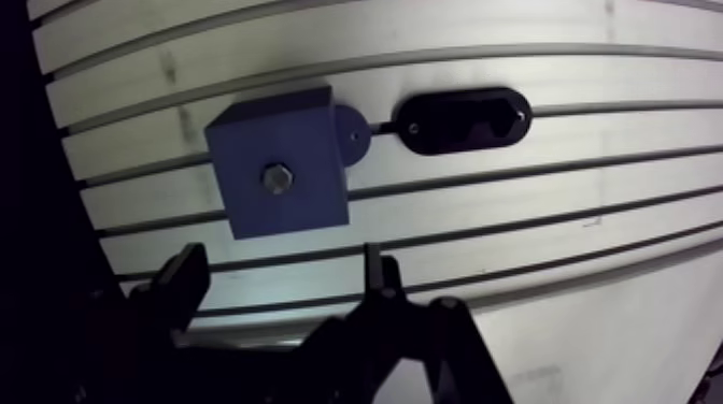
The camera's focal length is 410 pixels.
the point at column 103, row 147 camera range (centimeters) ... 29.2
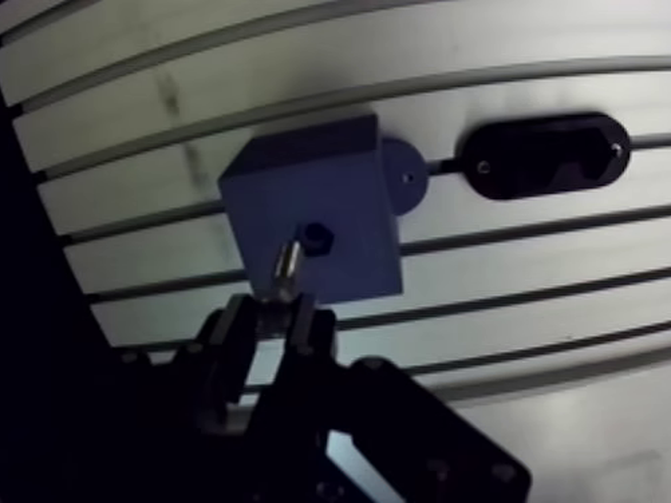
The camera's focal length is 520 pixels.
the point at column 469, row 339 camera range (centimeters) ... 34.8
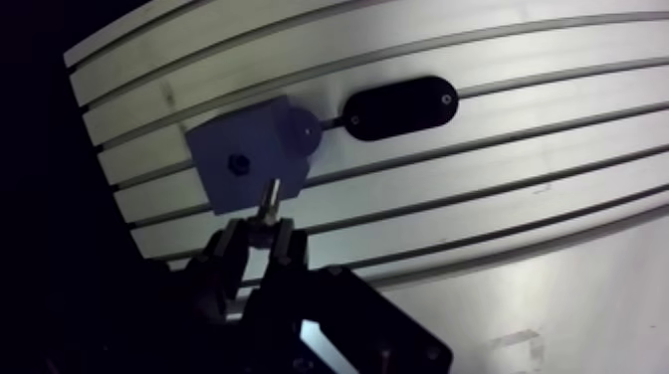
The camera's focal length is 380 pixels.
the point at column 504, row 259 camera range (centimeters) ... 37.4
